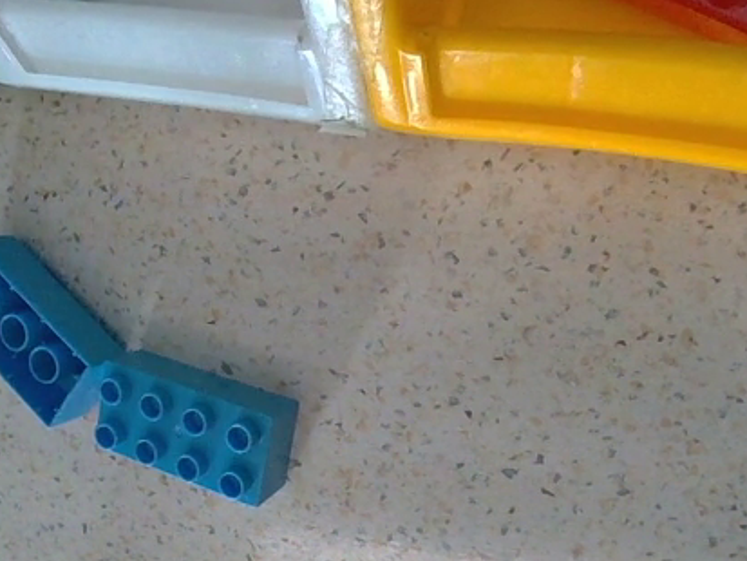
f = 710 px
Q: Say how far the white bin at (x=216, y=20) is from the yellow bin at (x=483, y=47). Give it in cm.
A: 6.5 centimeters.
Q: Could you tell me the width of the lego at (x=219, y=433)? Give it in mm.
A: 35 millimeters.
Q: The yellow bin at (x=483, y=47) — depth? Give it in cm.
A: 14.6 centimeters.
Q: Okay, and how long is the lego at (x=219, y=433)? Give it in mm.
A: 64 millimeters.
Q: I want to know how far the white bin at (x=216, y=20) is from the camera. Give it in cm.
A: 16.7 centimeters.
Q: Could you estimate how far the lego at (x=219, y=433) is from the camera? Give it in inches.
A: 8.7 inches.
